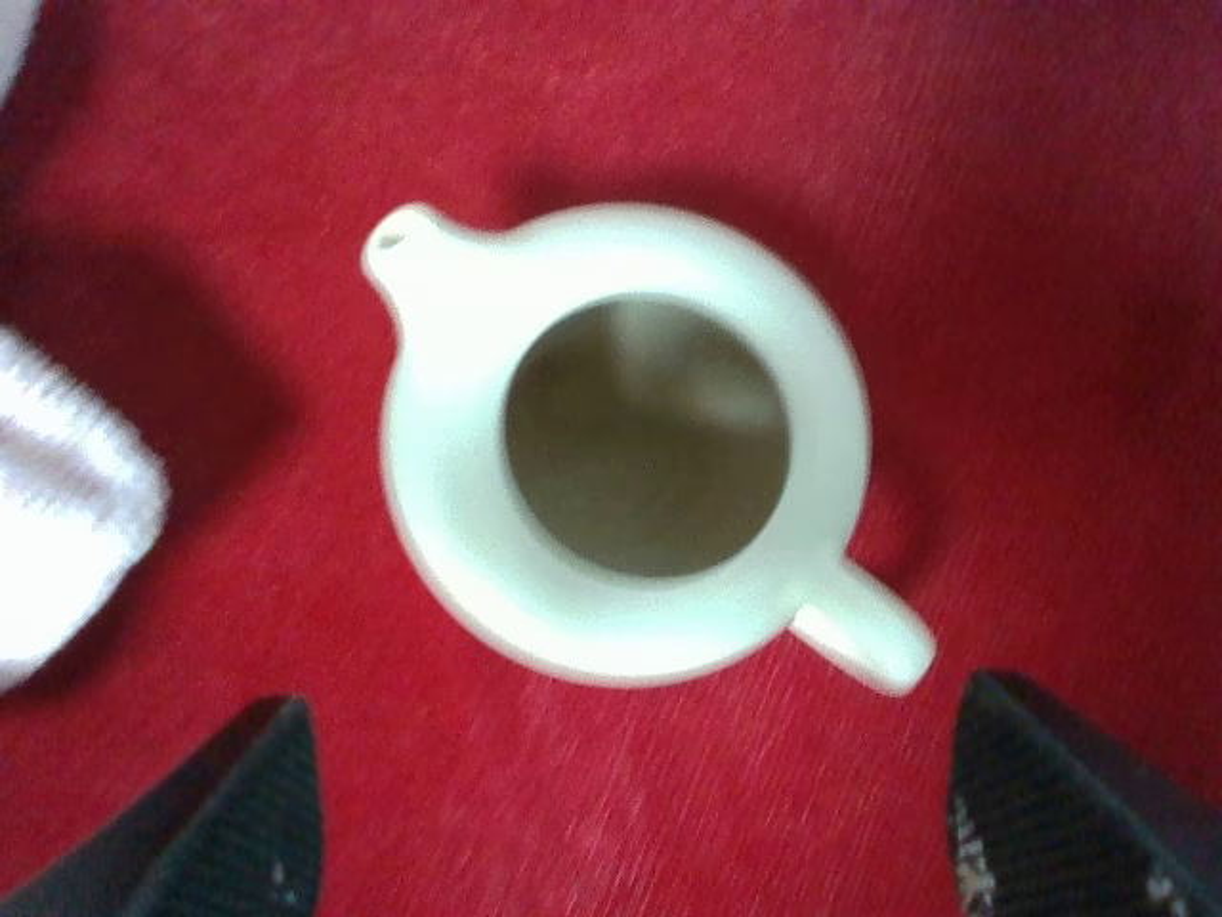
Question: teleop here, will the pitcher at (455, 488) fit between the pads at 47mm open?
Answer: no

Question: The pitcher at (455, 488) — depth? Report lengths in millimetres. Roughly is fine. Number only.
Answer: 183

